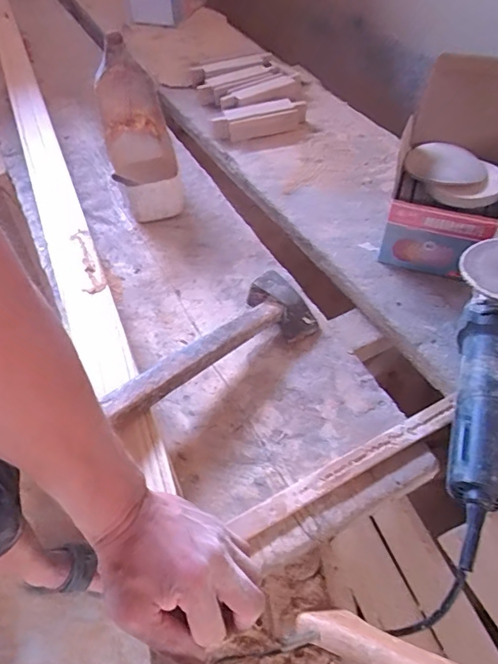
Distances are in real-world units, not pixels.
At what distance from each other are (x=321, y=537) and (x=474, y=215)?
40.7cm

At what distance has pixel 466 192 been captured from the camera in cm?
56.0

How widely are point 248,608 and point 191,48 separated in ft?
4.573

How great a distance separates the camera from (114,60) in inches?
27.68

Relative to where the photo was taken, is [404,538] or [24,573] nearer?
[404,538]

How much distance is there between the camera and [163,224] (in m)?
0.732

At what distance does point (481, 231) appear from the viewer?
56.0 centimetres

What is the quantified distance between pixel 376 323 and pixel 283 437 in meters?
0.229

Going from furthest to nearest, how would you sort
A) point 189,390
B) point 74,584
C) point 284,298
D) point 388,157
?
point 74,584
point 388,157
point 284,298
point 189,390

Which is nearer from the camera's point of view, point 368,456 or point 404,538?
point 368,456

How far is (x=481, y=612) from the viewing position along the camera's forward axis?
0.550 metres

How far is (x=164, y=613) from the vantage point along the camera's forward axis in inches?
12.71

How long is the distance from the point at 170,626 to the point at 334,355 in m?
0.343

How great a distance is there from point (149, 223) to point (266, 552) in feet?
1.699

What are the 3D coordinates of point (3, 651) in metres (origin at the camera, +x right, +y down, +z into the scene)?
(-0.522, 0.679, 0.957)

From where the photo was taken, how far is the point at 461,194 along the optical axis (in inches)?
22.13

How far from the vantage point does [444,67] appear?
572mm

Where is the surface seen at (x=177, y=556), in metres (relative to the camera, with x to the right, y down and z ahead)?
(-0.051, 0.161, 0.326)

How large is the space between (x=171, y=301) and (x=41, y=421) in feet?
1.186

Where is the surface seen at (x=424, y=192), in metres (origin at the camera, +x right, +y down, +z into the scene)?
(0.221, -0.175, 0.584)

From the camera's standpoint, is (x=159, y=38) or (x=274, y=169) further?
(x=159, y=38)

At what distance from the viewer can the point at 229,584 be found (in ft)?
1.111

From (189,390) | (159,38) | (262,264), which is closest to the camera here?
(189,390)
